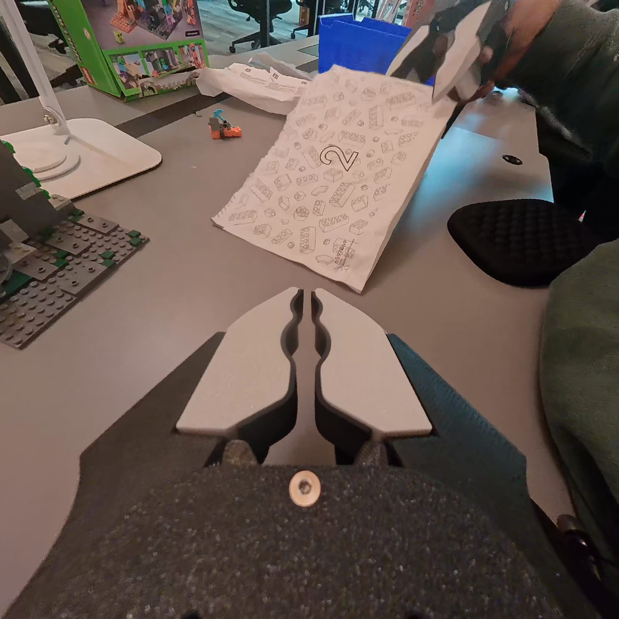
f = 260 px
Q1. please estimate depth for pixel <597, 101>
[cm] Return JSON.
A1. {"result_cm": 28.9}

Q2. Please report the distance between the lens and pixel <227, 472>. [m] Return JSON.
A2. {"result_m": 0.051}

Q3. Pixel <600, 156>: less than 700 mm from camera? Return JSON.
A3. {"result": true}

